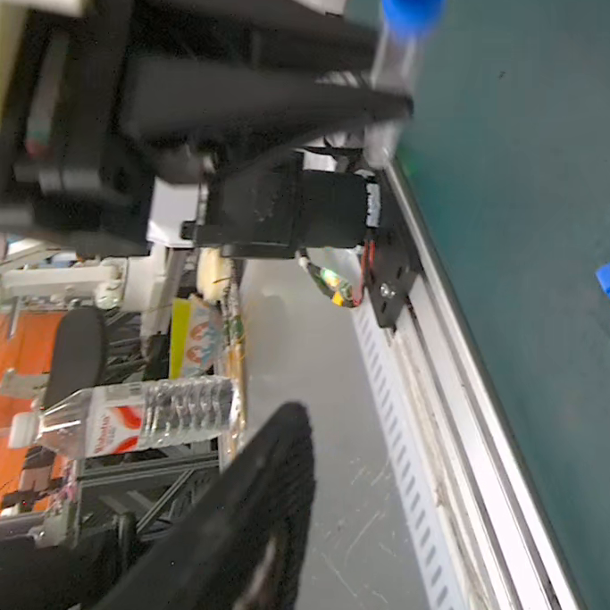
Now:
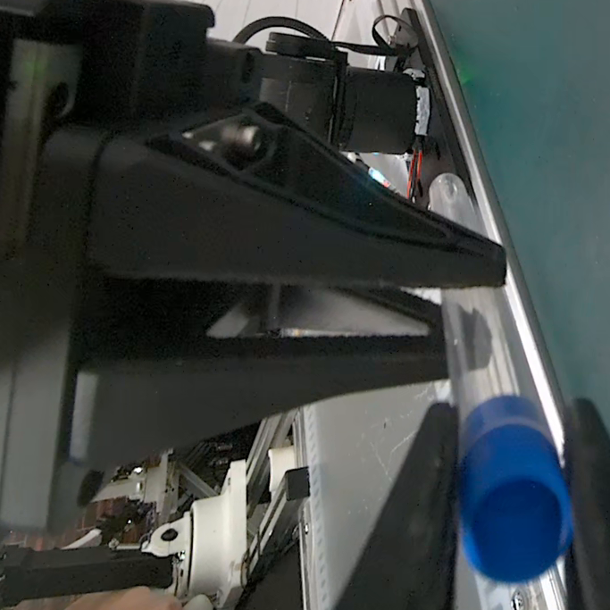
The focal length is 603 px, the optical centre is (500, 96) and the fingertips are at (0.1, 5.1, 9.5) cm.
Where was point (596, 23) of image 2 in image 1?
[518, 106]
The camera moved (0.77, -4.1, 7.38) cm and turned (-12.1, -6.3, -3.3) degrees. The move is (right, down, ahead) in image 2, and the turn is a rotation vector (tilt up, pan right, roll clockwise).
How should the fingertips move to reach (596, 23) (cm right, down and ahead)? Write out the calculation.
Same point in image 1: (518, 106)
Lens distortion: small, but non-square pixels can throw off triangulation
Depth ≈ 31.2 cm
Right of the camera ≈ 4.9 cm
Down from the camera ≈ -3.5 cm
Offset = (right, down, depth) − fingertips = (4.9, -3.5, 31.2) − (0.1, 5.1, 9.5) = (4.8, -8.6, 21.7) cm
Is that point where the fingertips would close? no
